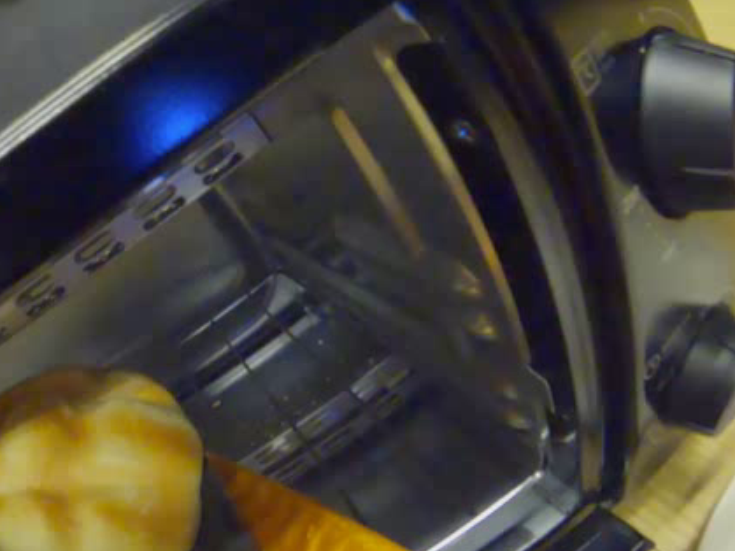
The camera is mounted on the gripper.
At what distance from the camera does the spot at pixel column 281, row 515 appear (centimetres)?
11.3
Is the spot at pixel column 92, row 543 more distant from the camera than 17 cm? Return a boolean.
false
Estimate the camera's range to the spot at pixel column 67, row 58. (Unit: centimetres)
43.8
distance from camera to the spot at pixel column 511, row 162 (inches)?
3.5
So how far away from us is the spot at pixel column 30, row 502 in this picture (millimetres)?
94
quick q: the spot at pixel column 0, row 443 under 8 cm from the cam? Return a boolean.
false
